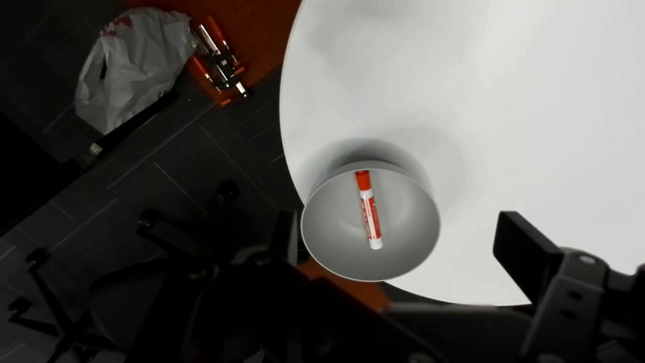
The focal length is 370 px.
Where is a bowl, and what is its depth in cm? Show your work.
Position in the image: (403, 252)
Edge pixels: (322, 183), (419, 265)
Size in pixels = √((419 - 322)² + (265 - 183)²) = 127 px
Real size ≈ 16.6 cm
Distance from the camera = focal length × real size / size in pixels = 370 × 16.6 / 127 = 48.4 cm
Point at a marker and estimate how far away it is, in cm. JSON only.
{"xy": [370, 211], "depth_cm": 50.1}
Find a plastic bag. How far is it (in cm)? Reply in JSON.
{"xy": [135, 66], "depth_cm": 91.7}
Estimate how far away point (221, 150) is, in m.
1.292
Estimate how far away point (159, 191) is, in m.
1.389
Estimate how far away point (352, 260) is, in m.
0.514
